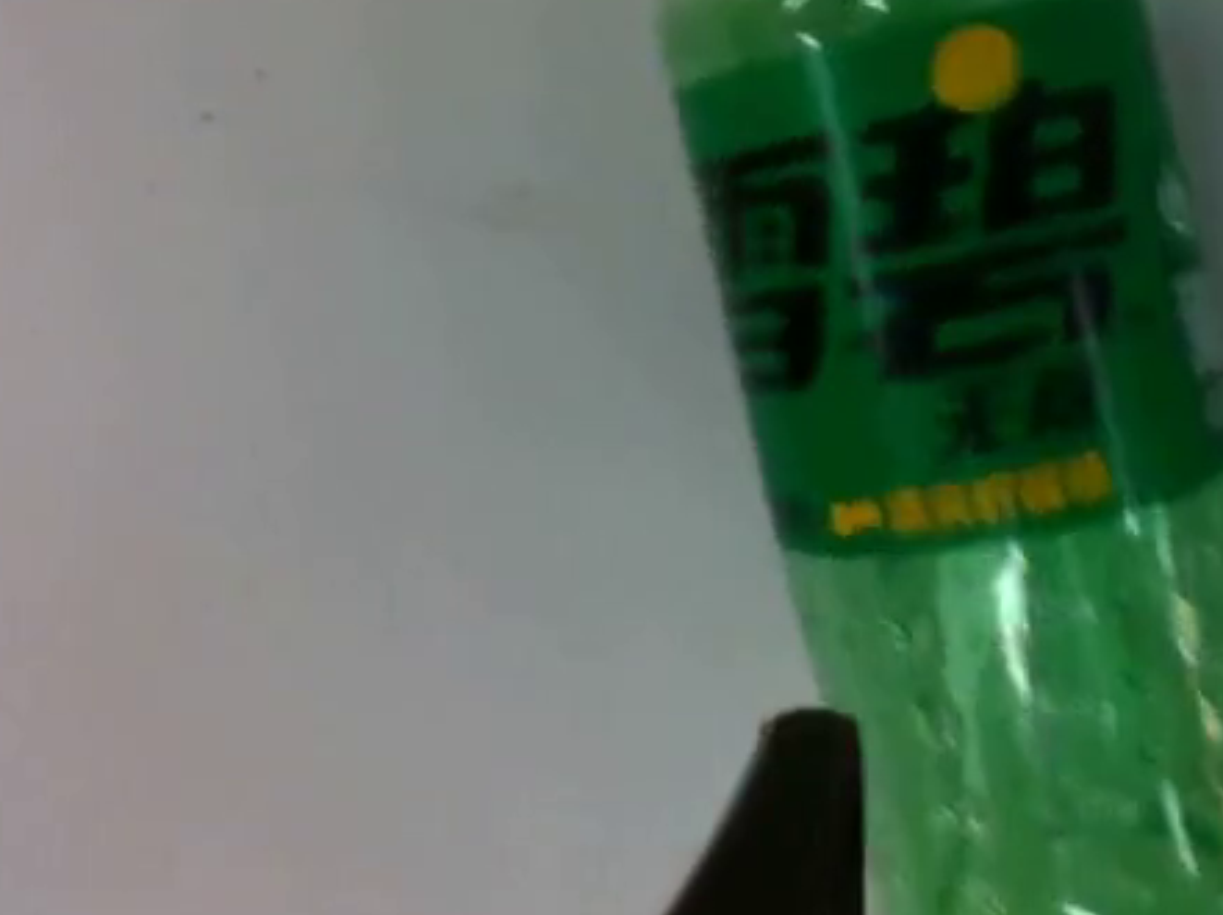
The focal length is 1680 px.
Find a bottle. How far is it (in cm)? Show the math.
Location: (905, 29)
Edges: (742, 375), (1199, 272)
Apparent size = √((1199 - 742)² + (375 - 272)²) = 468 px
Actual size ≈ 6.0 cm
Distance from the camera = focal length × actual size / apparent size = 1680 × 6.0 / 468 = 21.5 cm
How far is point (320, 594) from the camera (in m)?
0.27
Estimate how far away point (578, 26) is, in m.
0.26
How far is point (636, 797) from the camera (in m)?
0.27
